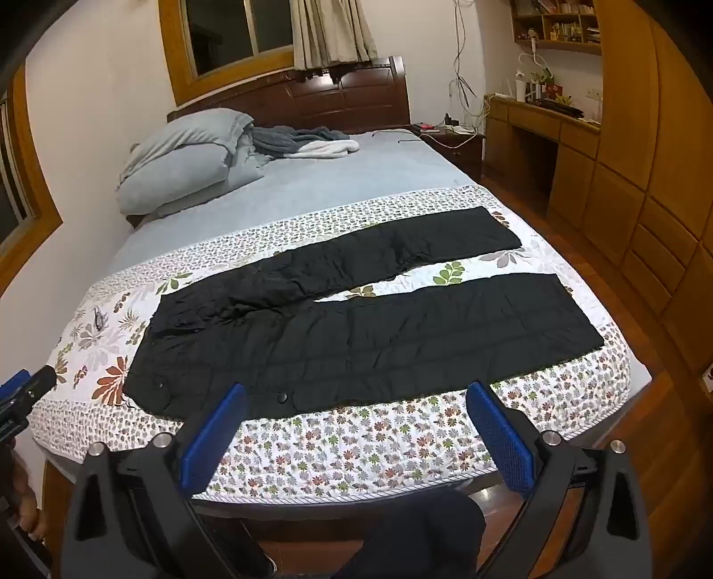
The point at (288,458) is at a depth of 33.6 cm.
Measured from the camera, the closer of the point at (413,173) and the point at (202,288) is the point at (202,288).
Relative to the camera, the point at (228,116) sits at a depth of 107.3 cm.
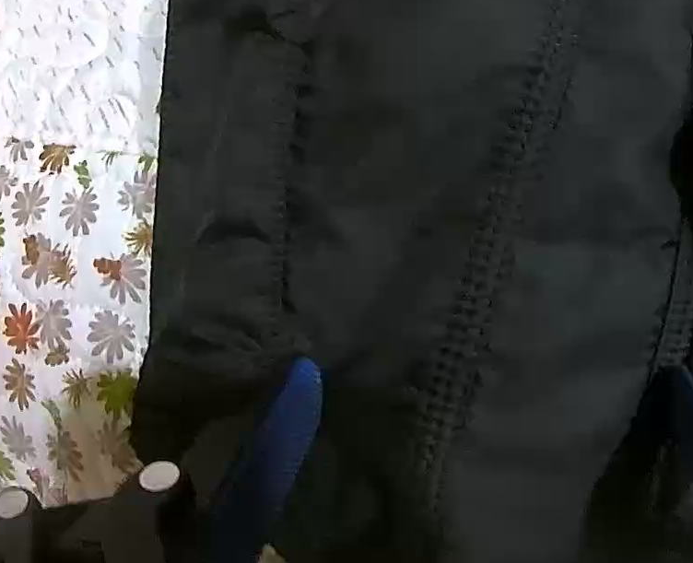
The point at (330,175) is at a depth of 11.1 cm.
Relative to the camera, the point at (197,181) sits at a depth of 11.9 cm.
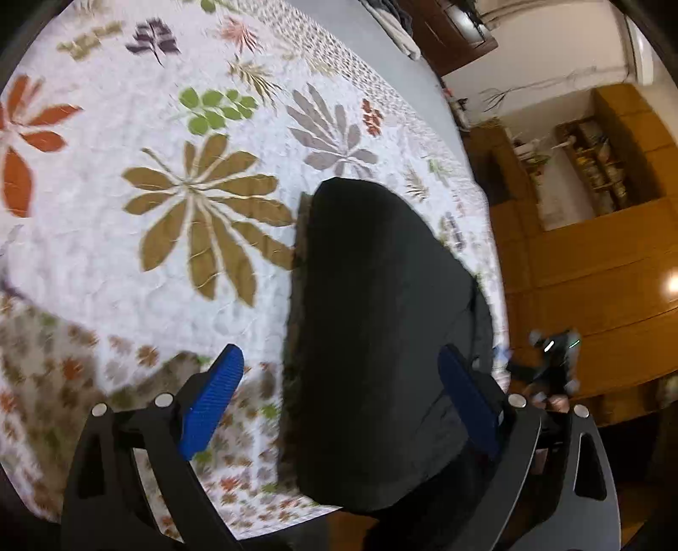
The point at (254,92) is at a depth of 22.1 cm.
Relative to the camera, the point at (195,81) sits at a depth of 16.2 cm.
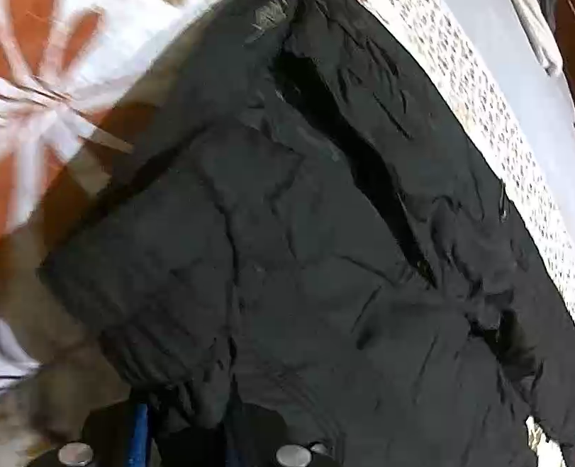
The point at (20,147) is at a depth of 13.8 cm.
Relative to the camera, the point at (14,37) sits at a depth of 14.2 cm.
